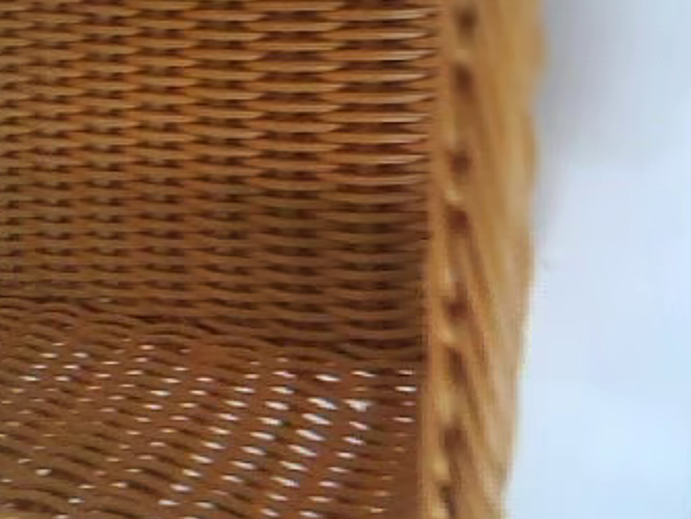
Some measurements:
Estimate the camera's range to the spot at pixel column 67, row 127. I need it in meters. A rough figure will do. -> It's 0.31 meters away.
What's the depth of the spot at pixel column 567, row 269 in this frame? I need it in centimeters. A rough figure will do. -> Roughly 26 centimeters.
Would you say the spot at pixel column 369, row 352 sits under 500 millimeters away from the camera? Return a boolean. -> True
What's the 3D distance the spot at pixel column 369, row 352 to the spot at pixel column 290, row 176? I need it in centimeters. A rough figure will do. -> About 5 centimeters.
